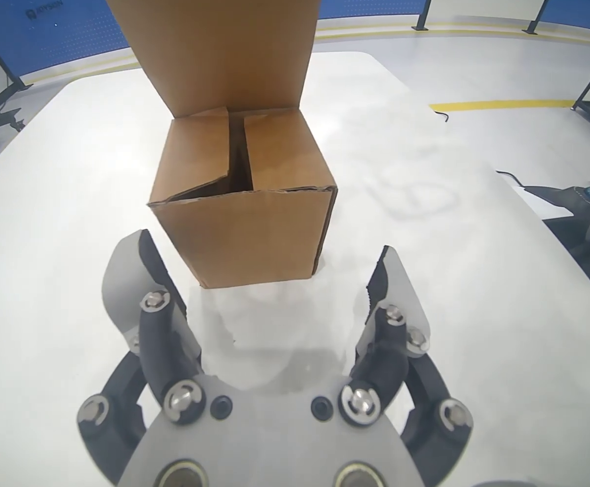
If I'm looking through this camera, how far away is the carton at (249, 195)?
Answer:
9.7 cm.
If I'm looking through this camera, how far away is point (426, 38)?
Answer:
242.3 cm.
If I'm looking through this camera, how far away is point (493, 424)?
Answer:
12.2 cm.
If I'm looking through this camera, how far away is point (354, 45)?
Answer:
228.6 cm.
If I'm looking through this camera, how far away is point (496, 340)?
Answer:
15.0 cm.
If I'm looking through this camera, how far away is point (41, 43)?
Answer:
186.6 cm.
